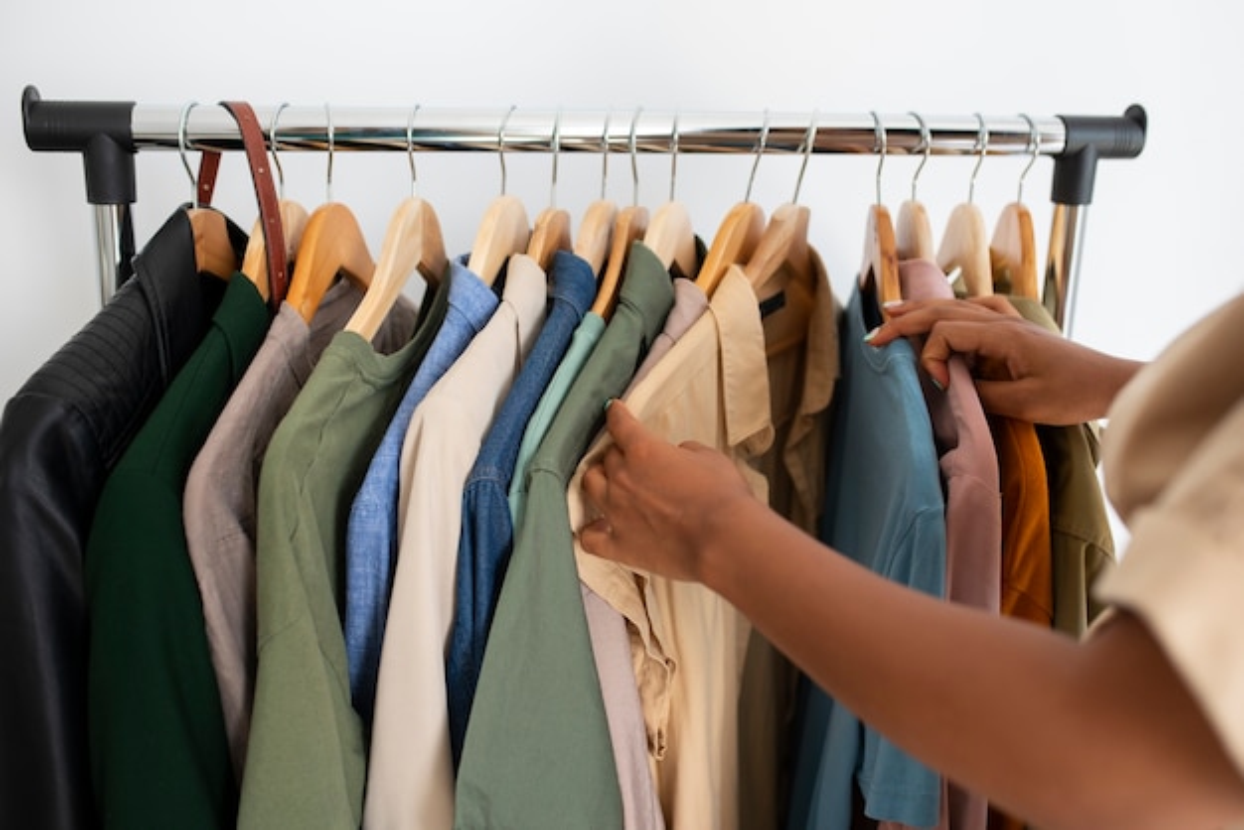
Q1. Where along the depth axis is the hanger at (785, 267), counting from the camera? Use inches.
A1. It's roughly 65.3 in from the lens.

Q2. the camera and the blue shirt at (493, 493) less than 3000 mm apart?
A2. Yes

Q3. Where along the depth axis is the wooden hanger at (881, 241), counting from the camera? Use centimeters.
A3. The camera is 154.8 cm from the wooden hanger at (881, 241).

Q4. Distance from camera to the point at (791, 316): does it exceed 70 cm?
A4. Yes

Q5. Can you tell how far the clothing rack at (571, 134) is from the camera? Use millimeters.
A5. Estimated at 1525 mm.

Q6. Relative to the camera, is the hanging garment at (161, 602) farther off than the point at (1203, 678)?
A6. Yes

